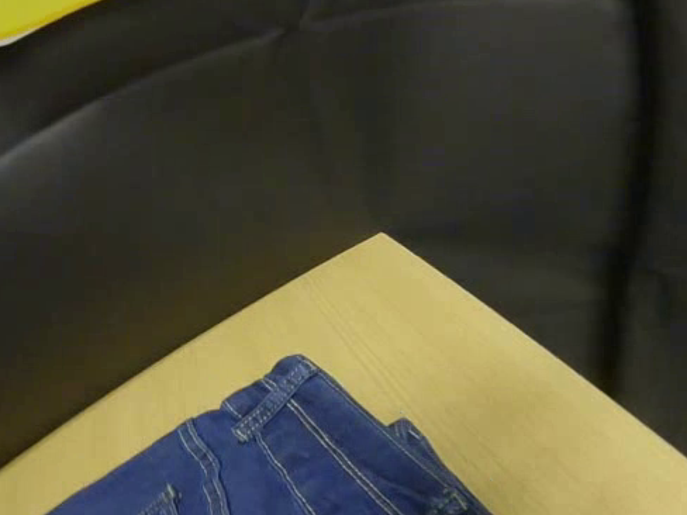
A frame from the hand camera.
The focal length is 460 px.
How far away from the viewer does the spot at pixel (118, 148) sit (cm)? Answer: 24.1
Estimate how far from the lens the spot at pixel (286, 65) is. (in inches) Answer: 9.9
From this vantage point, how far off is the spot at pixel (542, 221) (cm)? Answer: 37.9
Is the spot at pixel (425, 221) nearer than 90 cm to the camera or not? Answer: Yes.
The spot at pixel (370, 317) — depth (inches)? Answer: 12.9
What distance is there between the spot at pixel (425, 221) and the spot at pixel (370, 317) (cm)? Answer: 11.9
